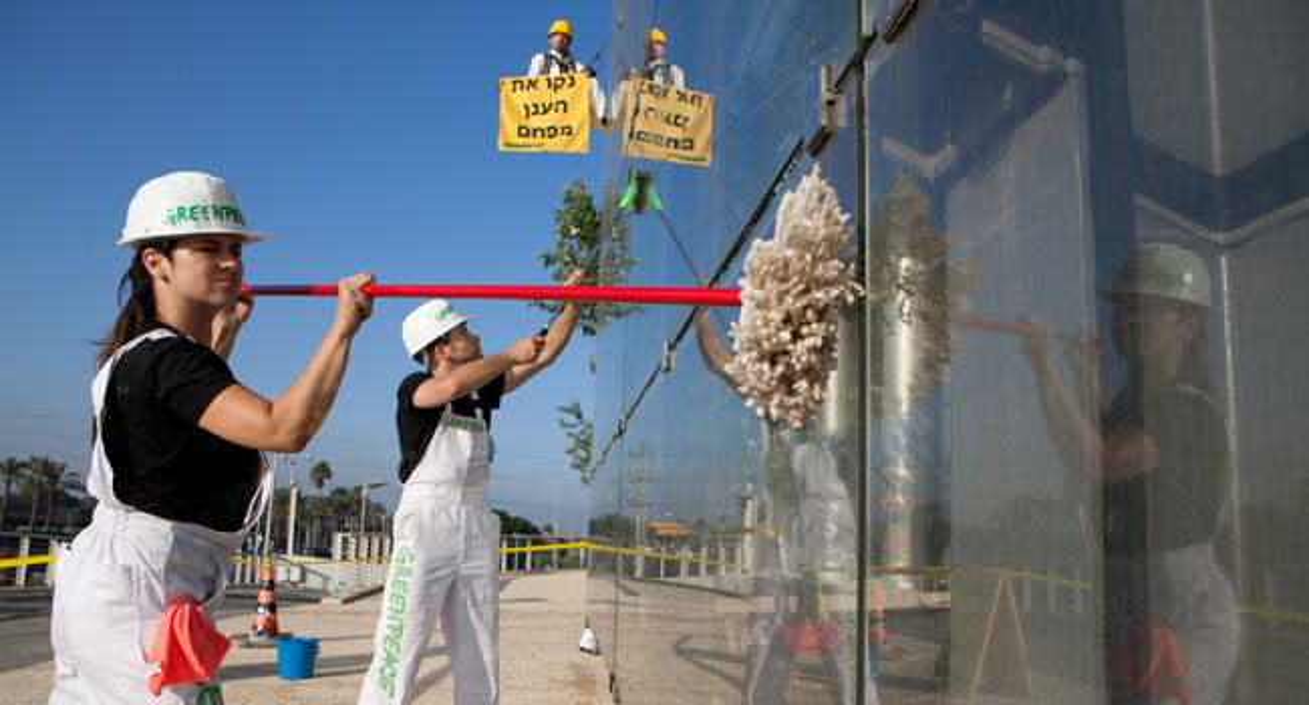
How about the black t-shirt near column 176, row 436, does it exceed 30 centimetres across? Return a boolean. true
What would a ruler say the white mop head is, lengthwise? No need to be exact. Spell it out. forty-two centimetres
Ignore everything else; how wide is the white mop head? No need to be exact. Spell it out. sixteen centimetres
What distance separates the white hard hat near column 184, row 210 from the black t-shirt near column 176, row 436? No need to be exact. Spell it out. forty-seven centimetres
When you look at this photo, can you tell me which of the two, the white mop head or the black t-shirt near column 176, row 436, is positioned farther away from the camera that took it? the black t-shirt
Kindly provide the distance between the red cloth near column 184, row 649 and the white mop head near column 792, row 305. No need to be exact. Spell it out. one hundred twenty-nine centimetres
